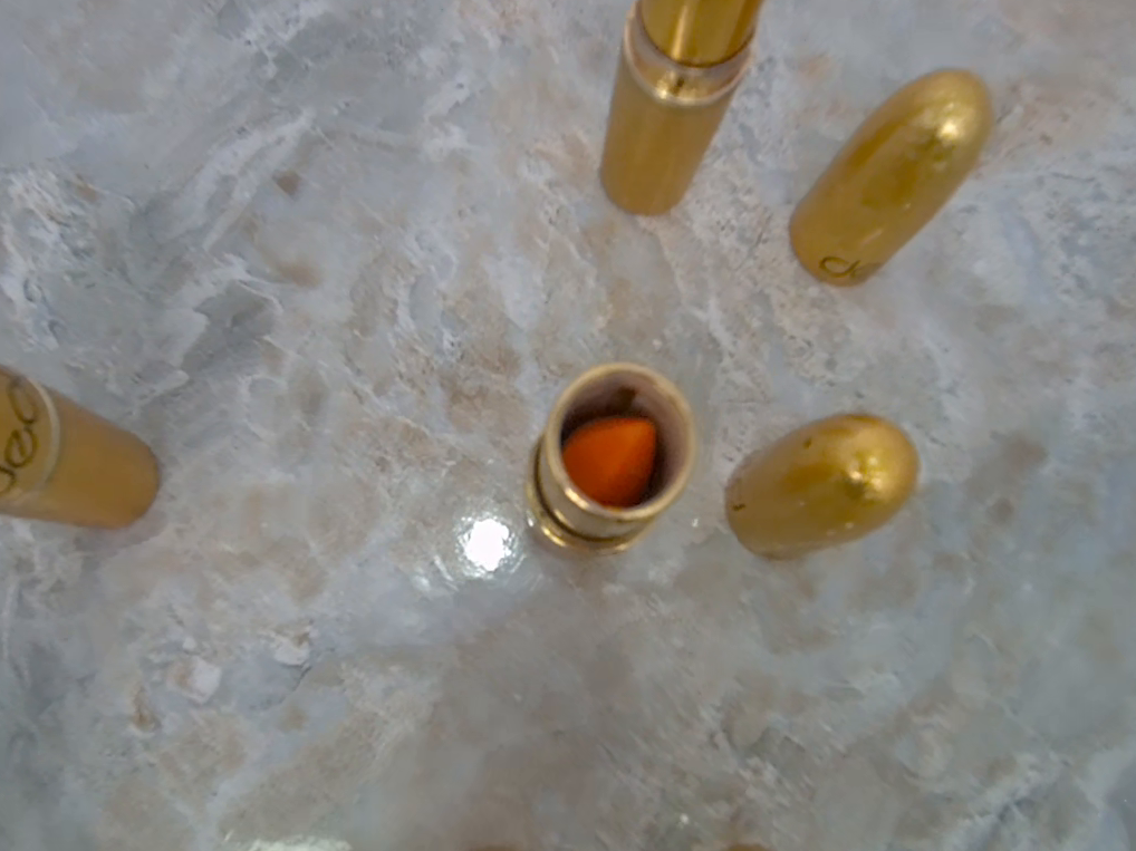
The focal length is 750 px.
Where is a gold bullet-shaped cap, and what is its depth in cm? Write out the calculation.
Location: (912, 150)
Opposite edges: (850, 138), (937, 212)
Size in the image = √((937 - 850)² + (212 - 138)²) = 114 px
Real size ≈ 1.8 cm
Distance from the camera = focal length · real size / size in the image = 750 · 1.8 / 114 = 11.8 cm
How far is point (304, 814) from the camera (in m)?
0.132
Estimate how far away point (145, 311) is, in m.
0.144
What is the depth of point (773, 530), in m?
0.125
